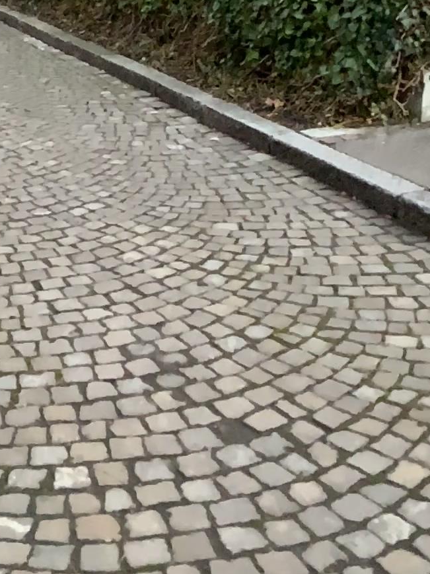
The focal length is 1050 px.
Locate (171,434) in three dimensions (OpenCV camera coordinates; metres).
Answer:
(-0.12, 0.39, 2.86)

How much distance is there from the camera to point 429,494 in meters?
2.63

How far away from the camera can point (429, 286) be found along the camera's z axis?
3.82 metres

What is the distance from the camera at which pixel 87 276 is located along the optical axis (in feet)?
12.6

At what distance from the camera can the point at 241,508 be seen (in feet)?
8.39

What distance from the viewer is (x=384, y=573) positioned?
92.9 inches

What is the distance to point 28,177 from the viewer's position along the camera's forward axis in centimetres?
491

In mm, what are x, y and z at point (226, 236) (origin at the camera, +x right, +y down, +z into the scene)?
(46, -203, 4277)

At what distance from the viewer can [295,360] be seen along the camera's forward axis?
3.28 meters

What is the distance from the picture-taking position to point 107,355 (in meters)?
3.27

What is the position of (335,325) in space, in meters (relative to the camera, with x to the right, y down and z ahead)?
(0.39, 0.12, 3.52)

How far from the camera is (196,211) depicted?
4.54 metres
